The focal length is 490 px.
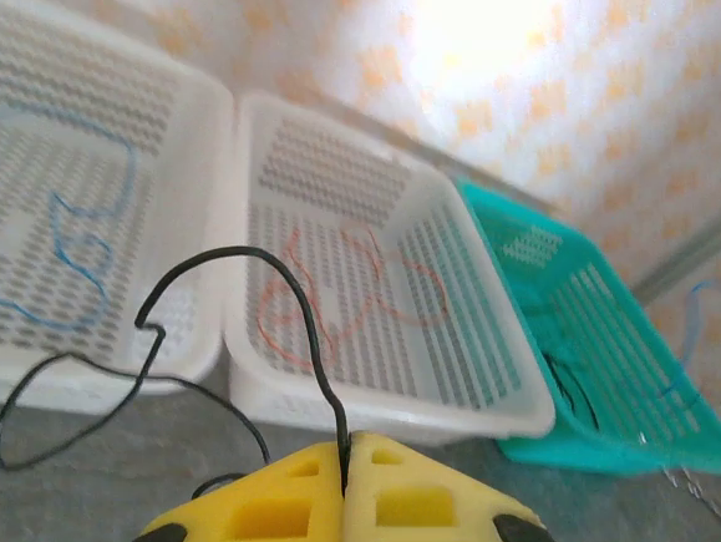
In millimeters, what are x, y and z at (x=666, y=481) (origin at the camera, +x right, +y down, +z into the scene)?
(365, 251, 584)

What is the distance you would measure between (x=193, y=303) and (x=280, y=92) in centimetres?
36.2

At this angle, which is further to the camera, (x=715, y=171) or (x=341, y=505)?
(x=715, y=171)

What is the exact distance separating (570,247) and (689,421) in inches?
10.57

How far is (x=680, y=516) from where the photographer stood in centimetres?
55.1

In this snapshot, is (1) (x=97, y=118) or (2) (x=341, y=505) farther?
(1) (x=97, y=118)

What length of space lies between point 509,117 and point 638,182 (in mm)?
251

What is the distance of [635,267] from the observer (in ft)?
2.847

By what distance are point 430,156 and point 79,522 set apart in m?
0.551

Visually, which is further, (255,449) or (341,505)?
(255,449)

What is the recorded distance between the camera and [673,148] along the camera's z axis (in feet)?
2.296

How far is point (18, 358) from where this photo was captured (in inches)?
8.08

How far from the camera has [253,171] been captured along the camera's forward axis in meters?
0.525

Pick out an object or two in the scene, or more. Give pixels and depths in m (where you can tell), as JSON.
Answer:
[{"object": "teal basket", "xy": [626, 447], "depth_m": 0.391}, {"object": "dark wire", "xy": [559, 379]}, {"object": "table", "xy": [41, 528], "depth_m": 0.252}, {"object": "black cable", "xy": [152, 297]}]

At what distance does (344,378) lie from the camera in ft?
1.394

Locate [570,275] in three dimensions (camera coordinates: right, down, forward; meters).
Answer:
(0.300, 0.007, 0.706)

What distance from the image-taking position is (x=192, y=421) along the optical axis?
335 mm

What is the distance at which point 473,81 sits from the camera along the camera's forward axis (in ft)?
1.951
